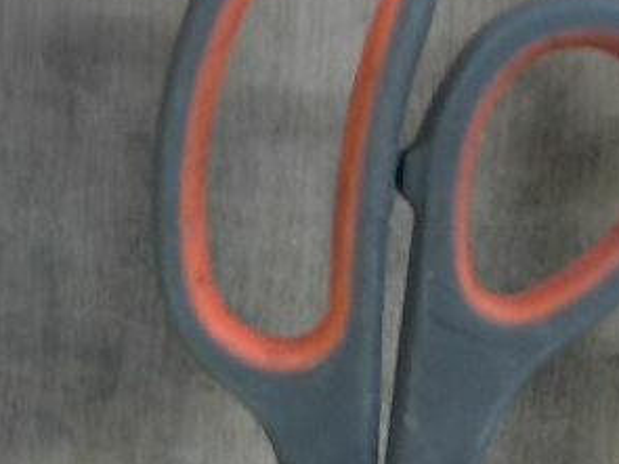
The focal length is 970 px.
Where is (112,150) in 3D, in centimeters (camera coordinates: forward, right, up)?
(19.2, -3.9, 1.6)

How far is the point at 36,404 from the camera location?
204mm

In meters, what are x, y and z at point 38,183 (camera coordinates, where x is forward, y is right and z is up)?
(0.194, -0.054, 0.010)

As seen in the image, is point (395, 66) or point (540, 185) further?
point (540, 185)

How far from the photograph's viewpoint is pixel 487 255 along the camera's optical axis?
0.19 metres

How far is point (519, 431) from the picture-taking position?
0.20 m

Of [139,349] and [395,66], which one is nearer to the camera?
[395,66]

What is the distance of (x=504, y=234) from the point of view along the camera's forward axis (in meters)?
0.19

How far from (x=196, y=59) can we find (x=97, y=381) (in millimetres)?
89

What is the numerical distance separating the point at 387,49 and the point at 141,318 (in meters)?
0.09

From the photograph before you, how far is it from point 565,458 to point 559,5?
10.2 cm

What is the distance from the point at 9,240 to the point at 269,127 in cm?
5.8

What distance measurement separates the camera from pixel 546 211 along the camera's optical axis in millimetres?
190

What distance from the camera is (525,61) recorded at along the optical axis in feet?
0.45

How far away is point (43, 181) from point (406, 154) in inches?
3.40

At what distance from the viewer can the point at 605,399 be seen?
0.20 metres

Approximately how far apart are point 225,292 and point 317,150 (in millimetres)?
35

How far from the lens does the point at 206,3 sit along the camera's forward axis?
13.8cm

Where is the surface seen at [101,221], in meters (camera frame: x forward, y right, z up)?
(0.195, -0.042, 0.002)

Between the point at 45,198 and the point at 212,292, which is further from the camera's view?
the point at 45,198

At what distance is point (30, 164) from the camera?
0.634 feet
